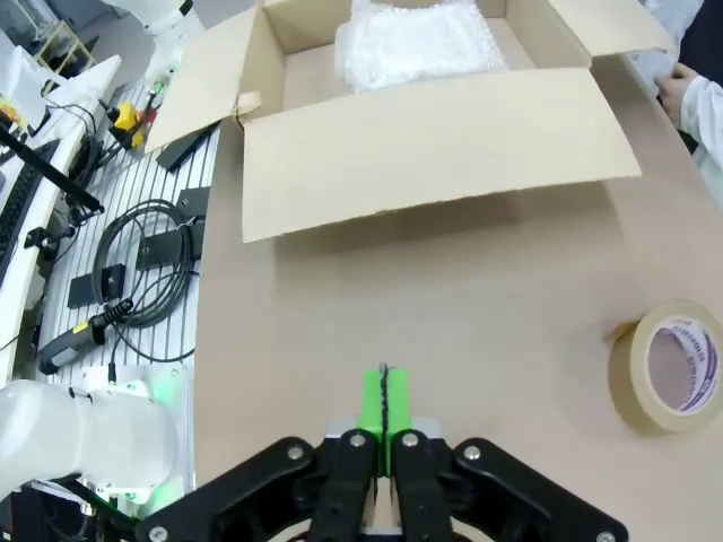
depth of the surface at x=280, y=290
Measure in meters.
0.420 meters.
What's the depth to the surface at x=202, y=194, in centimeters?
68.3 centimeters.
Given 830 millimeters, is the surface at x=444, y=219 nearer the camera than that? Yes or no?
Yes.
